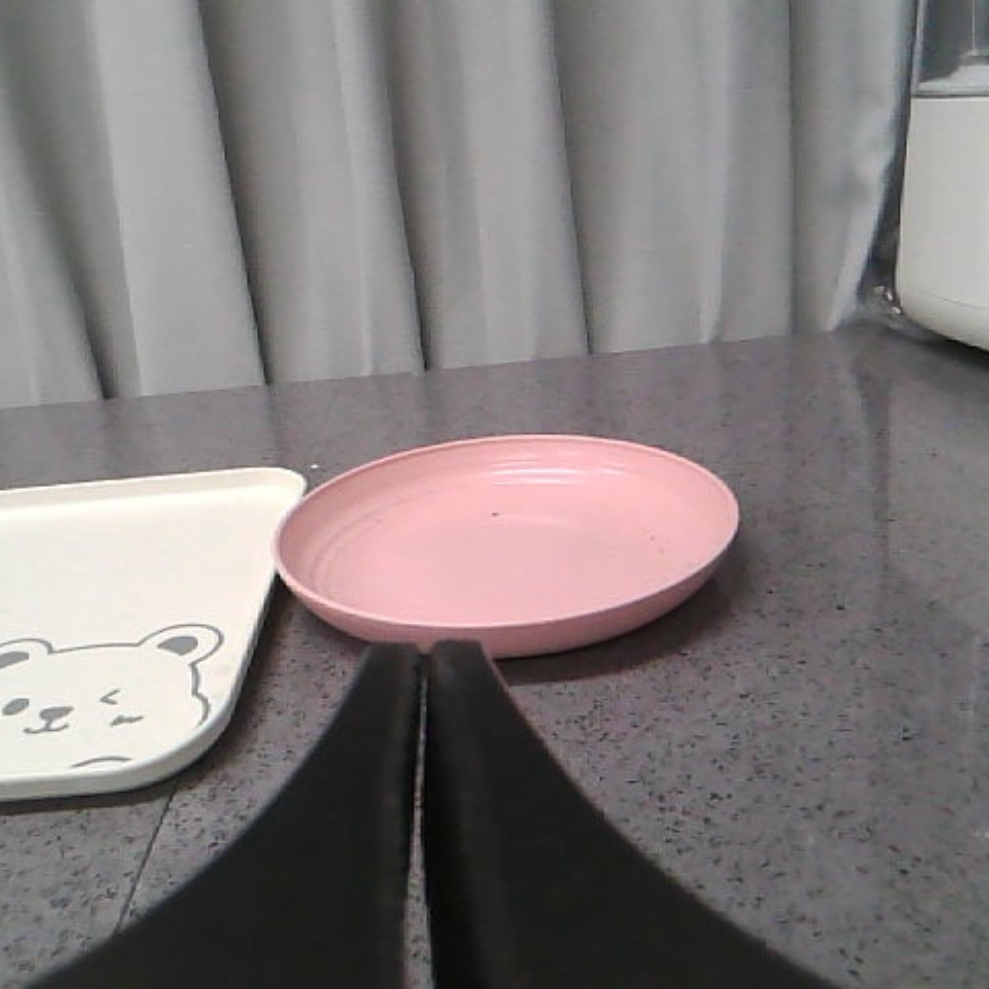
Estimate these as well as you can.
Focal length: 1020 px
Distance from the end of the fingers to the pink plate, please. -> Roughly 350 millimeters.
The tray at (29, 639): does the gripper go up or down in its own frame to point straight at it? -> Down.
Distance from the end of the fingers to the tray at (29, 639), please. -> Roughly 353 millimeters.
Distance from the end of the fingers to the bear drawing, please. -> Roughly 300 millimeters.
